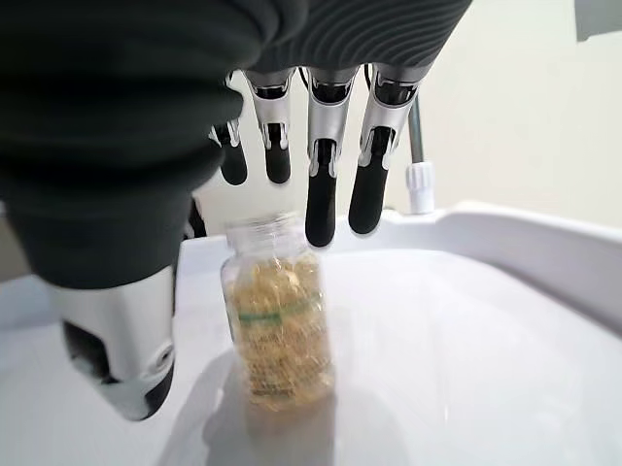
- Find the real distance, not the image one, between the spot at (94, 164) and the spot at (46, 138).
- 0.6 centimeters
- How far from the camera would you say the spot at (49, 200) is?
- 4.3 centimeters
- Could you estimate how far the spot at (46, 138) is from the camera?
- 4.1 centimeters
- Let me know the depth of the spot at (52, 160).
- 4.2 centimeters
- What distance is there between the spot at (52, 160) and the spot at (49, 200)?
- 0.6 centimeters
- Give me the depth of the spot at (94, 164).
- 4.3 centimeters
